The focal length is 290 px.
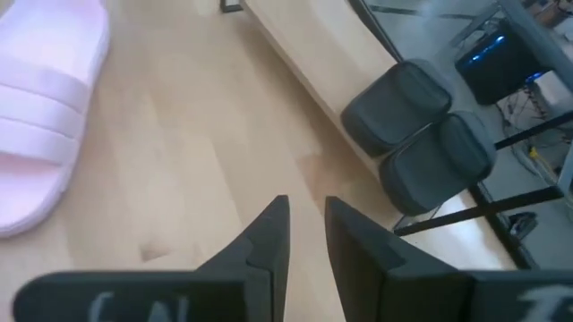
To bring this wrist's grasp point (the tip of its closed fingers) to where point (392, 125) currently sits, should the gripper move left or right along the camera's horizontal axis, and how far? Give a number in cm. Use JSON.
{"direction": "right", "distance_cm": 11.6}

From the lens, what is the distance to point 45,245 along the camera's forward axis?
223 mm

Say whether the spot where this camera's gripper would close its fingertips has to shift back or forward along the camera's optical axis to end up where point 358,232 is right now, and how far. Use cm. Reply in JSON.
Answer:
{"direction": "back", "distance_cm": 3.2}

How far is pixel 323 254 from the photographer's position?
1.044 feet

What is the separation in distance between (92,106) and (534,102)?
3.135 m

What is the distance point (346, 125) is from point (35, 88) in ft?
0.946

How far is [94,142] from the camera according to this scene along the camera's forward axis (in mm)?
270

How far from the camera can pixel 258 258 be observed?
0.202ft

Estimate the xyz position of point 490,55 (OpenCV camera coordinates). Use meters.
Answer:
(1.656, -0.843, 2.341)

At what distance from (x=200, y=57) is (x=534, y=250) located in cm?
59.2

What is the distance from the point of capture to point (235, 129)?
1.117 feet

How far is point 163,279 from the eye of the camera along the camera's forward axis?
0.035 meters

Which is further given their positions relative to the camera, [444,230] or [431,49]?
[431,49]

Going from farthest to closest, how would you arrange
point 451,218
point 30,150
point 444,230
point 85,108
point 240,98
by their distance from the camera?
point 444,230 > point 240,98 > point 451,218 > point 85,108 > point 30,150

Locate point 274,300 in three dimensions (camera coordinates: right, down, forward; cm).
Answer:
(-0.2, 3.0, 6.2)

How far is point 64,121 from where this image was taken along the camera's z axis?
22.4cm

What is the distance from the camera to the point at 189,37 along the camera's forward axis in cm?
36.9

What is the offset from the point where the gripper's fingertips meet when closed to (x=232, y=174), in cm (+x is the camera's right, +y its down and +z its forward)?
(-6.8, -0.2, 20.5)

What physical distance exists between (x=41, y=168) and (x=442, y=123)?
431 millimetres

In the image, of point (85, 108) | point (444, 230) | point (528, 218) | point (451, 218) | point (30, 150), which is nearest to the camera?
point (30, 150)

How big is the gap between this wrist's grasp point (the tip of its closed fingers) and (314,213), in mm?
232

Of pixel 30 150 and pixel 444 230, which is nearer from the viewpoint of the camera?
pixel 30 150

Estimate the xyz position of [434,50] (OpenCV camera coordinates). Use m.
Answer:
(1.228, -0.902, 2.388)

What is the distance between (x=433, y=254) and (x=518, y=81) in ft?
8.349

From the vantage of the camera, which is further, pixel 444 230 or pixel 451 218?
pixel 444 230

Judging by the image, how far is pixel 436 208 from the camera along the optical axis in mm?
353

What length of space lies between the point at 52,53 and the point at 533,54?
2.847 m
